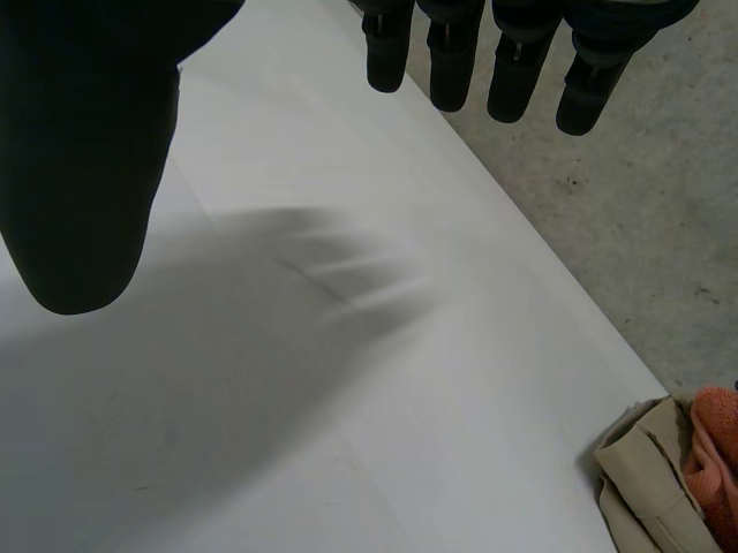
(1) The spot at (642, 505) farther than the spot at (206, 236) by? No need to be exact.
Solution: 57 millimetres.
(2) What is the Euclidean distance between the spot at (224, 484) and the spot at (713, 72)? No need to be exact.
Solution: 651 millimetres.
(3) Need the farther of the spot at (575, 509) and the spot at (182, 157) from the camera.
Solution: The spot at (575, 509).
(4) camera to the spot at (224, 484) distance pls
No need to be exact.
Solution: 123 millimetres.
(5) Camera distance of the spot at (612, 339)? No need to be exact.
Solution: 545 millimetres.
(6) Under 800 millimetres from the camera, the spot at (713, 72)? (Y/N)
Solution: Y.
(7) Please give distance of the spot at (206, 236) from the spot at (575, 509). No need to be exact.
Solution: 231 millimetres.
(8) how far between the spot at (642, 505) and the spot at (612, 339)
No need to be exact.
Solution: 348 millimetres.
